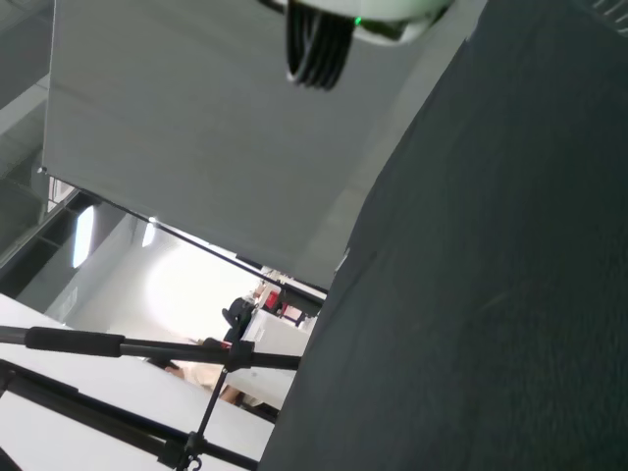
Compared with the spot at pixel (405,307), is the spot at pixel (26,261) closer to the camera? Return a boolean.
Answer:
False
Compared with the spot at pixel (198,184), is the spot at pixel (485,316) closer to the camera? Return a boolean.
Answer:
True
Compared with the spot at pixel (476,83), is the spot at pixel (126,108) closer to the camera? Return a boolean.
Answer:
False
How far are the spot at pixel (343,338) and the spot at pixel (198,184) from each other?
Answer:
That's roughly 1.517 m.
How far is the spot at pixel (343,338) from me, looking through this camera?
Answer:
Somewhere near 0.539 m.
